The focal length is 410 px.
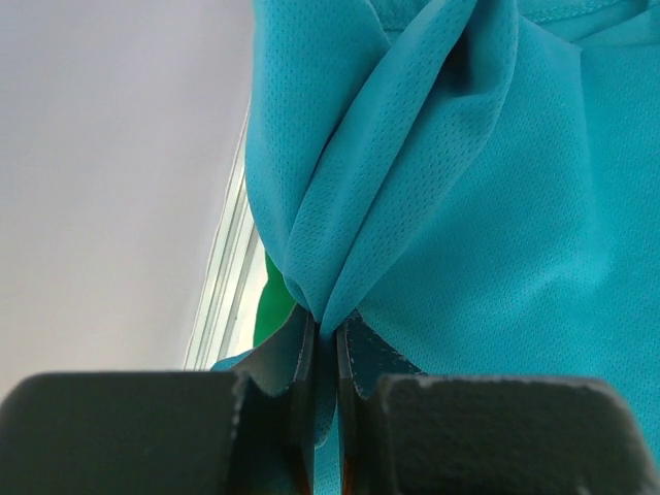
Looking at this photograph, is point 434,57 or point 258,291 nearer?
point 434,57

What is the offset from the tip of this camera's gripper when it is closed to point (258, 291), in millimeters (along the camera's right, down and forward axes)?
(-55, 12, 173)

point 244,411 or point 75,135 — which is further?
point 75,135

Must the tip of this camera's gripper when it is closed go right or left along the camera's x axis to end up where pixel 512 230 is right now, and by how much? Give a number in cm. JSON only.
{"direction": "right", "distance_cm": 7.1}

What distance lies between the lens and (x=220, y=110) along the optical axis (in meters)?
0.309

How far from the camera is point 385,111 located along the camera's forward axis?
0.346ft

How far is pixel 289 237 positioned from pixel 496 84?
0.071 meters

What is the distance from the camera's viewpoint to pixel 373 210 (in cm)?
11.0

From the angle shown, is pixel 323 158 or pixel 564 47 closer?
pixel 323 158

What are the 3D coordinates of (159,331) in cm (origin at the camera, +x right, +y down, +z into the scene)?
(-14.9, 6.7, 35.5)

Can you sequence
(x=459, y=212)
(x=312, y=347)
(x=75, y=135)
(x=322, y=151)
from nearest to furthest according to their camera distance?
(x=312, y=347) < (x=322, y=151) < (x=459, y=212) < (x=75, y=135)

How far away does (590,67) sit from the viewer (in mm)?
163

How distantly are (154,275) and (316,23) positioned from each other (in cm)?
27.0

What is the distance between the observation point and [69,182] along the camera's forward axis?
0.751 ft

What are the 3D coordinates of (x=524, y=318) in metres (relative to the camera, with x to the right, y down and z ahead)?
(0.074, 0.024, 0.154)

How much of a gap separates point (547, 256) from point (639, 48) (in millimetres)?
90

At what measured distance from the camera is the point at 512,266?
0.503 ft

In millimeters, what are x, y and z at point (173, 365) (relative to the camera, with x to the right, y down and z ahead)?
(-149, 106, 387)

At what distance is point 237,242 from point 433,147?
250mm

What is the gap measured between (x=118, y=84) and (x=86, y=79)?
1.9 centimetres

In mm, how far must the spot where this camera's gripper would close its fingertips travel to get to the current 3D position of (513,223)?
77

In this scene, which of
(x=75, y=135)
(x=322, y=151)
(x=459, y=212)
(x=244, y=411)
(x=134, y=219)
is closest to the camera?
(x=244, y=411)

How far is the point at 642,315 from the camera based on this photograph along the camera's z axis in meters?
0.157

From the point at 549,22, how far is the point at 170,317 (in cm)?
33.8

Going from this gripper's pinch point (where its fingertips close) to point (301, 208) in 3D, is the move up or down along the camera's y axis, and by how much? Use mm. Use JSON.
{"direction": "up", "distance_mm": 30}

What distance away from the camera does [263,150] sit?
113mm

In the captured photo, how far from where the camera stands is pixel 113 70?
0.226m
